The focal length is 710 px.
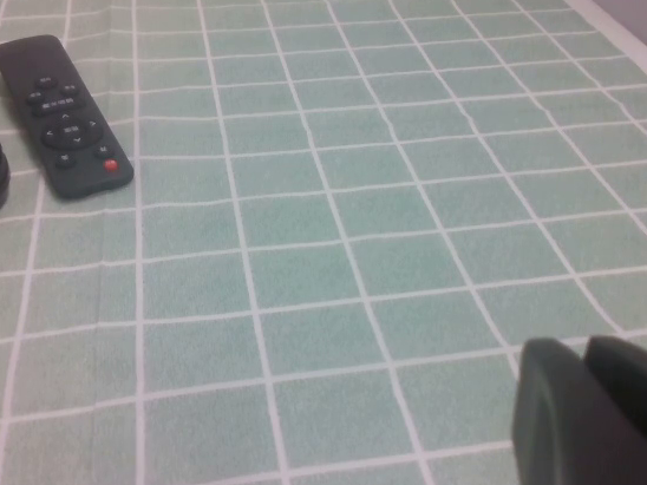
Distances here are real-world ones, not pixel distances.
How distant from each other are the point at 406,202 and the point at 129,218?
154 millimetres

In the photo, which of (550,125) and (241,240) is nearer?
(241,240)

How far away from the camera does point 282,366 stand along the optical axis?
0.311m

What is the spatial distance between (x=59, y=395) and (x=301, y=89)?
0.287 metres

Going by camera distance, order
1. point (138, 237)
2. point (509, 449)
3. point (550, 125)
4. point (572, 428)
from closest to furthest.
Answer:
point (572, 428) → point (509, 449) → point (138, 237) → point (550, 125)

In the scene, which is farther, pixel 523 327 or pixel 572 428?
pixel 523 327

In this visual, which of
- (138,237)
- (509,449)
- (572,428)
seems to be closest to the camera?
(572,428)

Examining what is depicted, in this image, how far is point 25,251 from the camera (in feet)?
1.180

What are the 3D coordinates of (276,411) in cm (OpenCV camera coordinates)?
(-1.9, 7.0, 29.3)

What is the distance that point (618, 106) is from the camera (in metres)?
0.508

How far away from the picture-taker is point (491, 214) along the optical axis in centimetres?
40.6

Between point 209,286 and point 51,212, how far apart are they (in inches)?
4.10

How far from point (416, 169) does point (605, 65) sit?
217 mm

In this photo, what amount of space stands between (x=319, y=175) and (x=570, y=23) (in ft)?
1.041

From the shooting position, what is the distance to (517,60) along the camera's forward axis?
554 mm

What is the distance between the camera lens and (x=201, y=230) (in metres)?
0.381

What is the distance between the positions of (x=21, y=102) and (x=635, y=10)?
61.1 centimetres

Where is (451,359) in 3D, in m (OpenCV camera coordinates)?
(0.057, 0.052, 0.321)

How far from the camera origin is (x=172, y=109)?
1.557 feet

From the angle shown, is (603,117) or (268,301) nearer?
(268,301)

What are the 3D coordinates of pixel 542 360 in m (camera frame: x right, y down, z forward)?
(0.033, 0.018, 0.110)

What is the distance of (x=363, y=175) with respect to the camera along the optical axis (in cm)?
42.8

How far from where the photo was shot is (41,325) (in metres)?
0.322
